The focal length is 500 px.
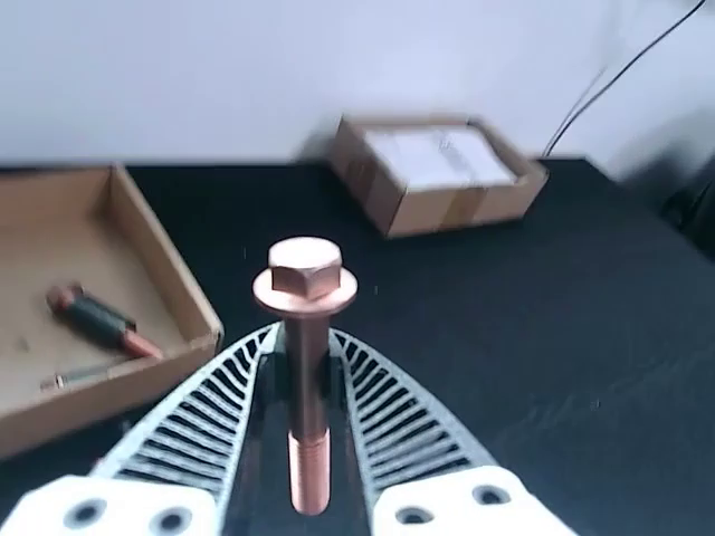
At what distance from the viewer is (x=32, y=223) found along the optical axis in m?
0.429

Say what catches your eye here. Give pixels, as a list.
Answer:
- copper bolt (304,379)

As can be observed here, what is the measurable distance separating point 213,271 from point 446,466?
392 mm

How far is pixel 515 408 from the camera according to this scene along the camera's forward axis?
381 mm

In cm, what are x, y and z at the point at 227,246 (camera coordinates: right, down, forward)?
(-12.8, -1.8, 48.9)

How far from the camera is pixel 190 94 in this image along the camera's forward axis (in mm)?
513

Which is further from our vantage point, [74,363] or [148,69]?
[148,69]

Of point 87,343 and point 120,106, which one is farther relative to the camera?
point 120,106

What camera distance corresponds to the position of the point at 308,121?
0.594 meters

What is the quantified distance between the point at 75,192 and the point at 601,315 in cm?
51.1

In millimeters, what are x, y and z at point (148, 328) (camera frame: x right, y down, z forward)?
(-156, 47, 373)

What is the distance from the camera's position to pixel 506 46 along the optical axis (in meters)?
0.658

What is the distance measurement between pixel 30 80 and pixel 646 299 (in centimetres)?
65.2

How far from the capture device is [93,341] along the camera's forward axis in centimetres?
35.0

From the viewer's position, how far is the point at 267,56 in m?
0.533

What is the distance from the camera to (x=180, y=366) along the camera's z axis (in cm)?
33.3

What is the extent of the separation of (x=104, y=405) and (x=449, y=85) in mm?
544
